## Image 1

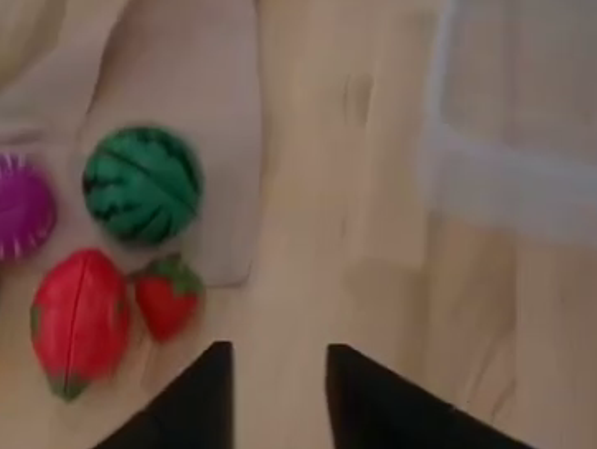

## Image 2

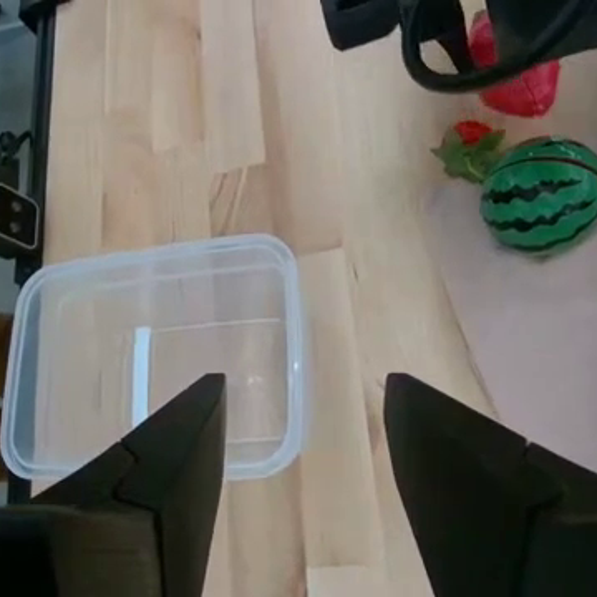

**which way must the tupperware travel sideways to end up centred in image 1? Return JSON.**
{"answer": "left"}

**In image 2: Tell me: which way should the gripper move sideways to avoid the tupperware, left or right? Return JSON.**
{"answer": "right"}

